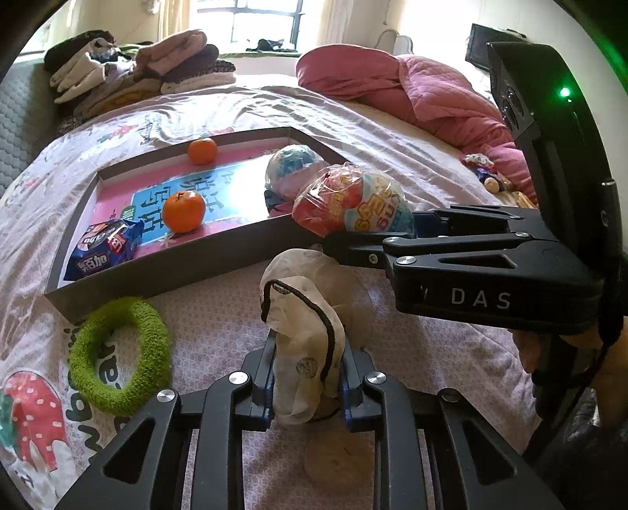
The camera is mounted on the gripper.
[request] Pixel column 279, row 91 is less than 1 meter from camera, true?
[reply] Yes
[request] Compared with pixel column 281, row 88, is pixel column 131, row 290 closer to the camera?
[reply] Yes
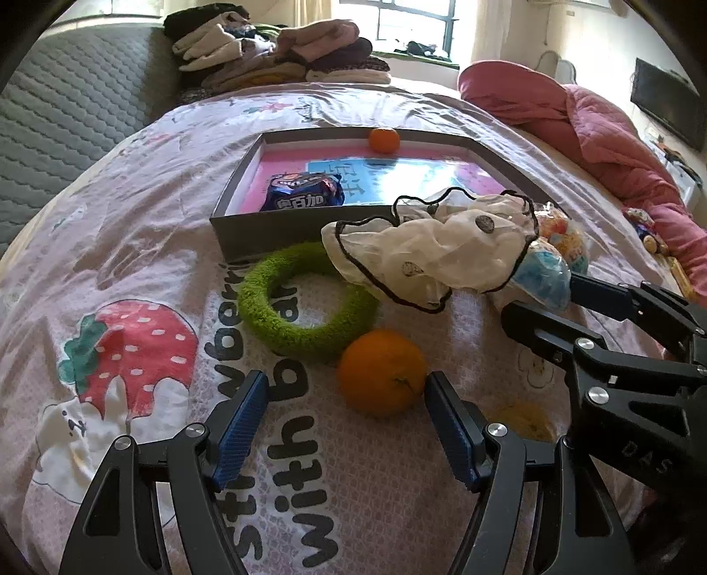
[request] Pixel column 265, row 507 is less than 0.06 meters from camera, true?
[reply] No
[request] Compared with pixel column 498, row 363, is pixel column 223, row 115 closer to the camera?
[reply] No
